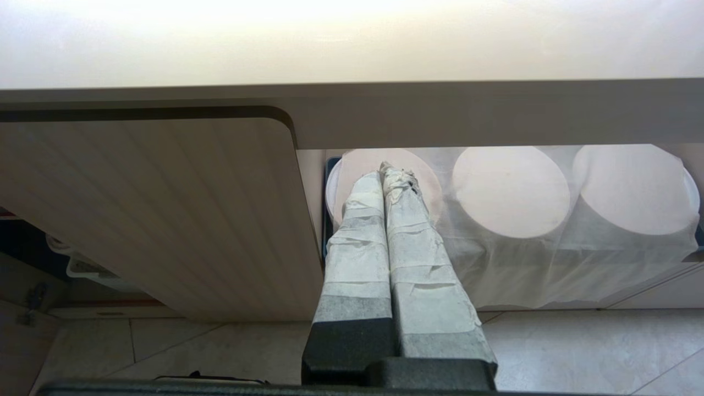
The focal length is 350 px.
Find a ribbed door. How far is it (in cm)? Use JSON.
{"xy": [164, 220], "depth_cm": 50.2}
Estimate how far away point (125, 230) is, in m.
0.52
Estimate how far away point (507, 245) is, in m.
0.69
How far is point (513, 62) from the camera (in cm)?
31.3
